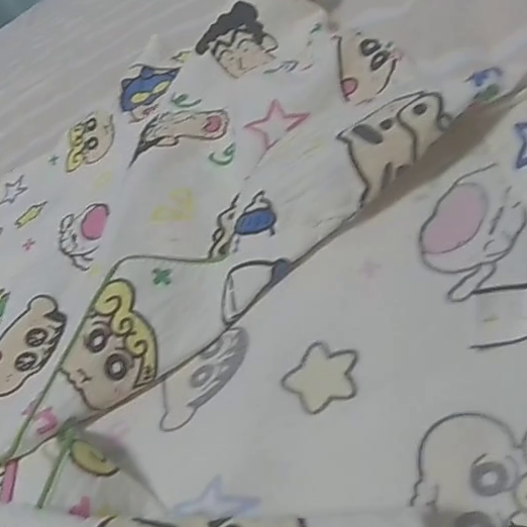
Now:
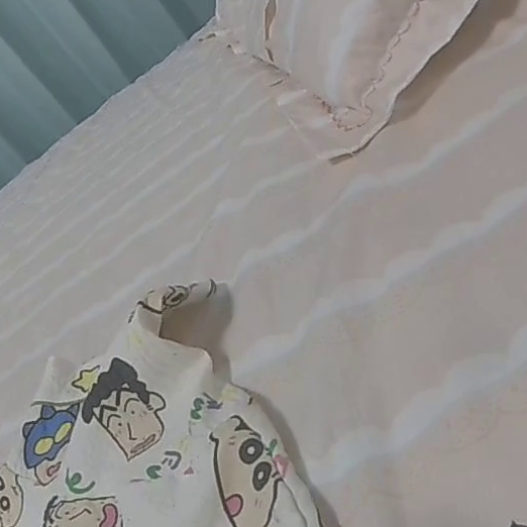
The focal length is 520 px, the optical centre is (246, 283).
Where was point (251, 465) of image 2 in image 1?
[370, 55]
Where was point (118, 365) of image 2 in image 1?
[240, 7]
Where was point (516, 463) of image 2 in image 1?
out of view
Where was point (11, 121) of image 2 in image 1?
out of view
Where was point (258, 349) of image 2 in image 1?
[367, 14]
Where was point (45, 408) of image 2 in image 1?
[146, 69]
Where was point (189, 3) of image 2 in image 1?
out of view
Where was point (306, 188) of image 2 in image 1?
out of view
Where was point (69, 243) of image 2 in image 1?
out of view
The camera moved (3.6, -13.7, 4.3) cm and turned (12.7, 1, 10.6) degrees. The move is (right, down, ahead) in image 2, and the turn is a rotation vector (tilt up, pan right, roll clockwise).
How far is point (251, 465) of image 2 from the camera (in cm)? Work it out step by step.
Same point in image 1: (370, 55)
Lens distortion: too large to triangulate
Estimated depth ≈ 20.8 cm
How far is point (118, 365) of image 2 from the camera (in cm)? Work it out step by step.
Same point in image 1: (240, 7)
Lens distortion: too large to triangulate
Estimated depth ≈ 27.3 cm
